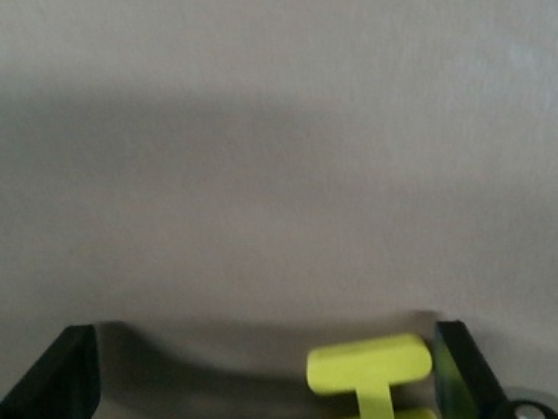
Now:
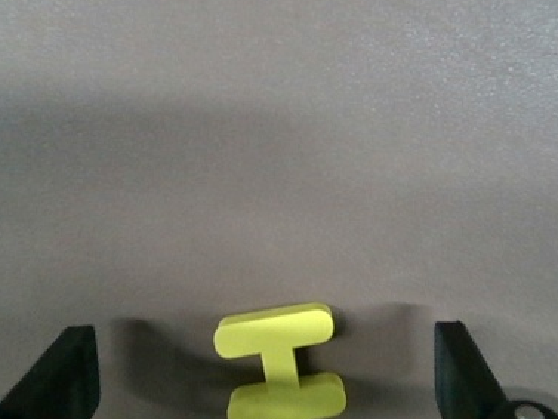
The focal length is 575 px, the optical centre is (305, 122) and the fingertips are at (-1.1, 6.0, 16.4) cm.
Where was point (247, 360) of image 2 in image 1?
[341, 395]
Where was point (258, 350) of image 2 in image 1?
[352, 385]
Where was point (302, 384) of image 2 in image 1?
out of view
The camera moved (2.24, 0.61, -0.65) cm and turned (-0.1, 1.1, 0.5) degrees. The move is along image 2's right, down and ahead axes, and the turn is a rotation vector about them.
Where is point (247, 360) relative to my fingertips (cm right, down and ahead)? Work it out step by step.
Same point in image 1: (341, 395)
Lens distortion: small
Without the rotation = (341, 395) rotated by (0.1, -1.1, -0.5) degrees = (332, 393)
Disparity in x = 332 - 247 = 85 px
Pixels from centre = 332 - 305 = 27 px
Depth = (focal length × move right - pixels from centre × move ahead) / disparity = (575 × 2.24 - 27 × (-0.65)) / 85 = (1288 - (-17.55)) / 85 = 1305.55 / 85 = 15.4 cm
Right of the camera = (x - centre x) × depth / focal length = (247 - 305) × 15.4 / 575 = -1.6 cm
Down from the camera = (y - centre y) × depth / focal length = (360 - 122) × 15.4 / 575 = 6.4 cm
Offset = (right, down, depth) - fingertips = (-1.6, 6.4, 15.4) - (-1.1, 6.0, 16.4) = (-0.5, 0.4, -1.0) cm
If I closed now, would that point be between the fingertips? yes
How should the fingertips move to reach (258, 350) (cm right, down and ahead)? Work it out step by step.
Same point in image 1: (352, 385)
Lens distortion: small
Without the rotation = (352, 385) rotated by (0.1, -1.1, -0.5) degrees = (343, 383)
Disparity in x = 343 - 258 = 85 px
Pixels from centre = 343 - 305 = 38 px
Depth = (focal length × move right - pixels from centre × move ahead) / disparity = (575 × 2.24 - 38 × (-0.65)) / 85 = (1288 - (-24.7)) / 85 = 1312.7 / 85 = 15.4 cm
Right of the camera = (x - centre x) × depth / focal length = (258 - 305) × 15.4 / 575 = -1.3 cm
Down from the camera = (y - centre y) × depth / focal length = (350 - 122) × 15.4 / 575 = 6.1 cm
Offset = (right, down, depth) - fingertips = (-1.3, 6.1, 15.4) - (-1.1, 6.0, 16.4) = (-0.2, 0.1, -1.0) cm
If I closed now, would that point be between the fingertips? yes
